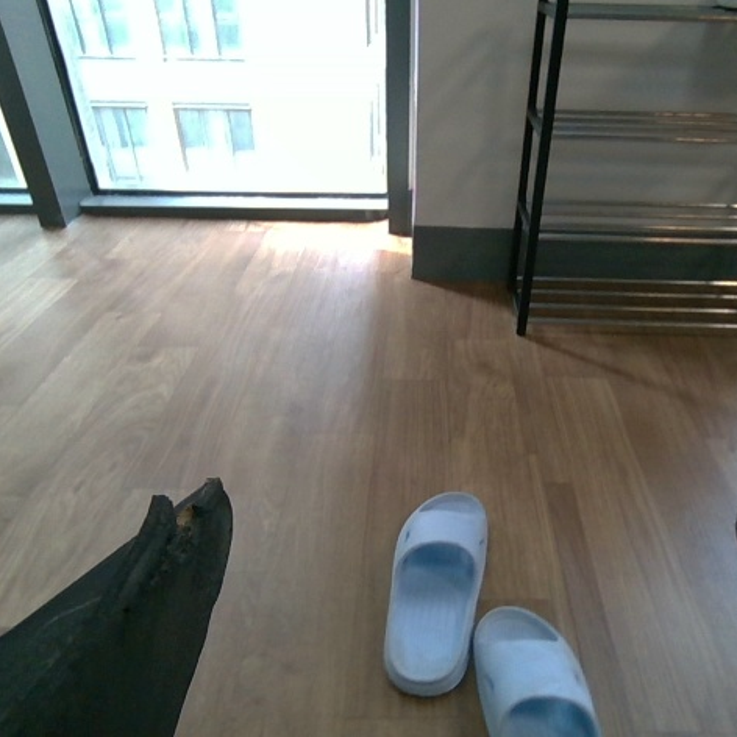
Question: What depth would a depth sensor at the camera report for the rack at (729, 303)? Roughly is fine.
Answer: 120 cm.

Question: Confirm or deny: the pale blue slide at (439, 566) is wider than 20 cm. (Y/N)
Answer: N.

